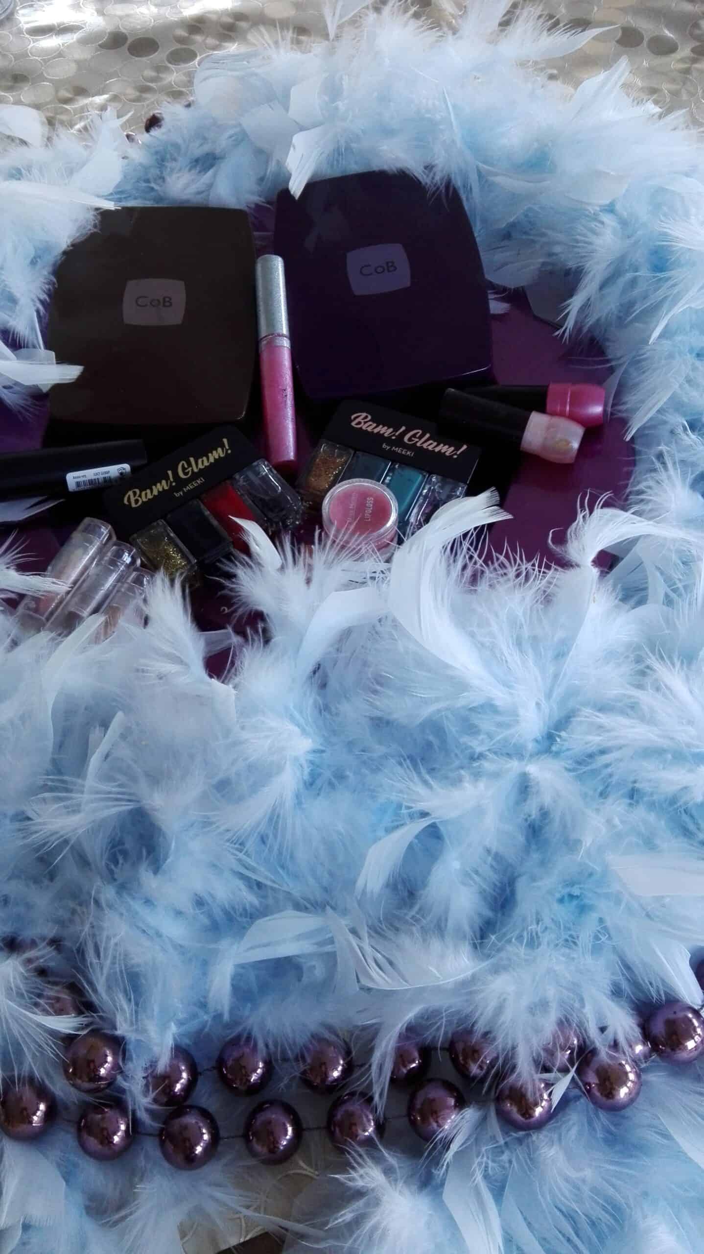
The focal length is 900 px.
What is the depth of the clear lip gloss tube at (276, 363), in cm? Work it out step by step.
Edge pixels: (269, 254), (282, 472)
Physical size ≈ 10.7 cm
Size in pixels = √((282 − 269)² + (472 − 254)²) = 218 px
Distance from the camera = focal length × physical size / size in pixels = 900 × 10.7 / 218 = 44.2 cm
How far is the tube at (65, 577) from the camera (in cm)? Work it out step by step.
Edge pixels: (104, 522), (23, 628)
Physical size ≈ 5.8 cm
Size in pixels = √((104 − 23)² + (628 − 522)²) = 133 px
Distance from the camera = focal length × physical size / size in pixels = 900 × 5.8 / 133 = 39.2 cm
